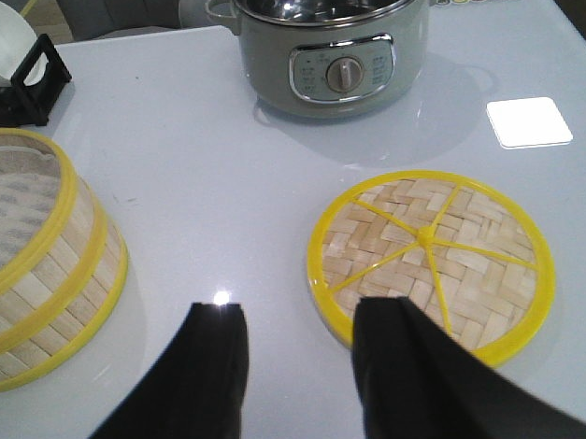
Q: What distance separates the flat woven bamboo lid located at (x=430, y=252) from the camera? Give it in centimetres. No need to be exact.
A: 41cm
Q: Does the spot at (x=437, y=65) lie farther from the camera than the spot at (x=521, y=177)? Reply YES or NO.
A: YES
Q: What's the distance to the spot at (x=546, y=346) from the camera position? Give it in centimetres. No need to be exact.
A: 39cm
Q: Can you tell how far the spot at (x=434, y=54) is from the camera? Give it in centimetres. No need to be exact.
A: 67cm
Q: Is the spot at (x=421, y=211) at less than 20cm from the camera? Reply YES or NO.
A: NO
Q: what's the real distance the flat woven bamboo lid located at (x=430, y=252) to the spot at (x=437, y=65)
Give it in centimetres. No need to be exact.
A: 35cm
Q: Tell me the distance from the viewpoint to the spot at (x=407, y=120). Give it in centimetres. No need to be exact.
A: 59cm
